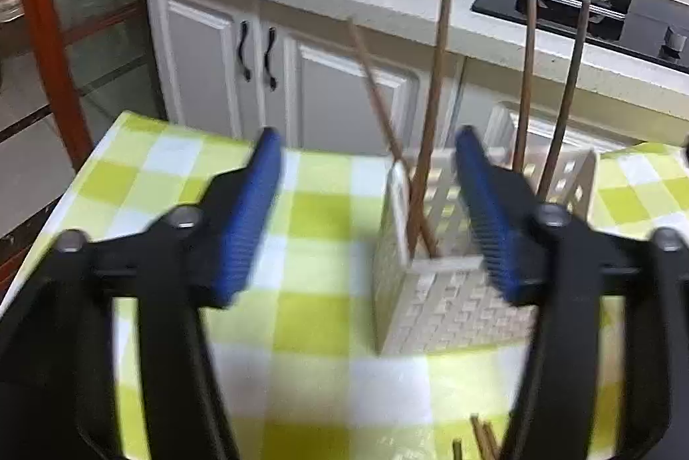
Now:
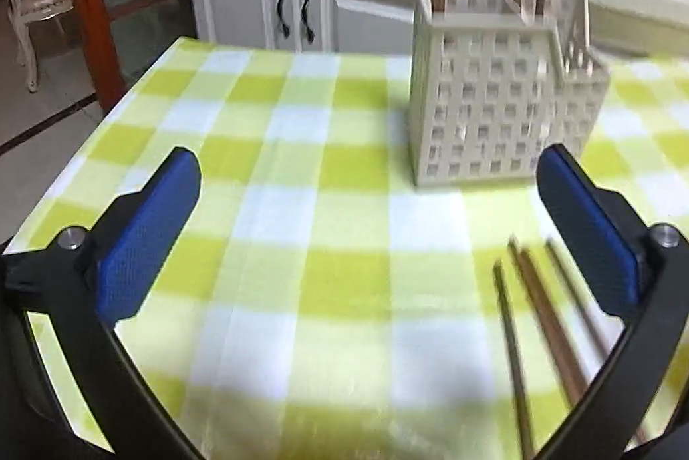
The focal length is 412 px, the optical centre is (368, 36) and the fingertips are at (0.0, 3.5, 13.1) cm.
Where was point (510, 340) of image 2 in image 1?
out of view
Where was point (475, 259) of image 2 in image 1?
[435, 434]
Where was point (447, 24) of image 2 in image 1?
[429, 272]
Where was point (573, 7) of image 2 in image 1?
[582, 170]
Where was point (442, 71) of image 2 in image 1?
[415, 297]
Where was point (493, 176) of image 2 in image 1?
[462, 345]
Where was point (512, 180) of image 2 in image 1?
[482, 344]
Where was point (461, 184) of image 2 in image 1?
[427, 352]
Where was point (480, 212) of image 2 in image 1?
[445, 380]
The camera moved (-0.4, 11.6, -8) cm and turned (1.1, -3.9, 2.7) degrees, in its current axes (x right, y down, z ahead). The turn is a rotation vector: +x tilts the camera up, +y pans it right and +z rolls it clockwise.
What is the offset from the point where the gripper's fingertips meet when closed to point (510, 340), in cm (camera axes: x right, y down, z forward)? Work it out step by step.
Match in image 1: out of view, so can't triangulate
Estimated depth ≈ 18.4 cm
Right of the camera ≈ 8.4 cm
Down from the camera ≈ 18.1 cm
From the fingertips = (right, down, depth) - fingertips = (8.4, 18.1, 18.4) - (0.0, 3.5, 13.1) = (8.4, 14.6, 5.3) cm
Would the fingertips close on that exact spot? no
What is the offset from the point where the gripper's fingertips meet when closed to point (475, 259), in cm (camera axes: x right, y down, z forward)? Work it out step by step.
Match in image 1: (435, 434)
Lens distortion: too large to triangulate
Estimated depth ≈ 24.5 cm
Right of the camera ≈ 7.3 cm
Down from the camera ≈ 15.3 cm
From the fingertips = (right, down, depth) - fingertips = (7.3, 15.3, 24.5) - (0.0, 3.5, 13.1) = (7.3, 11.8, 11.4) cm
Would the fingertips close on that exact spot? no
